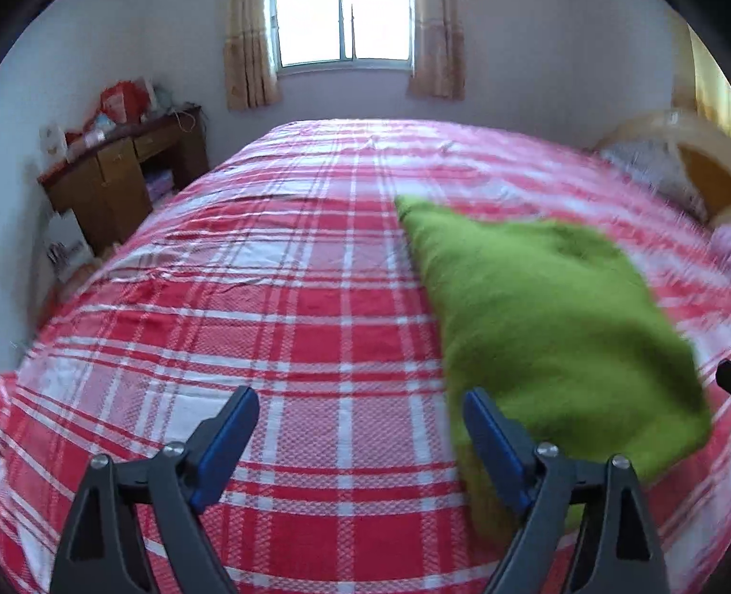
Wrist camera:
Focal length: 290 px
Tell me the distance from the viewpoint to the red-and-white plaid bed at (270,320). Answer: Somewhere near 20.8cm.
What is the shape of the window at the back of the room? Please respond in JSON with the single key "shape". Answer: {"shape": "rectangular"}
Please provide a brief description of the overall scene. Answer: The photograph shows a room in which a piece of cloth lies on a large patterned covering, with gripper jaws visible in the foreground. A window with curtains on either side is set in the far wall, and a wooden desk holding various items stands to the left.
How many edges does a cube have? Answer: Twelve edges
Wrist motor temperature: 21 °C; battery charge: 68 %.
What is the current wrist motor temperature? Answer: 21 °C
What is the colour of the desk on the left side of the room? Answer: Brown
